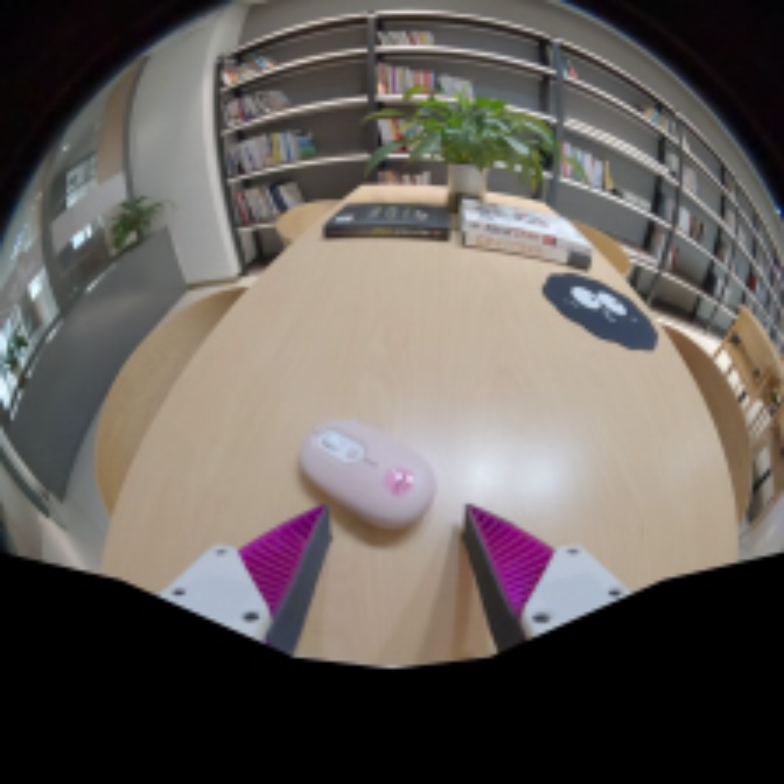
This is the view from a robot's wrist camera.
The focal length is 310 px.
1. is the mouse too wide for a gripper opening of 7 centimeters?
Nope
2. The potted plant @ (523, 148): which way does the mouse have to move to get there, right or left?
Right
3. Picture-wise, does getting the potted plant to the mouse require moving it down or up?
Down
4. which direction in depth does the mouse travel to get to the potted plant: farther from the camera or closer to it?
Farther
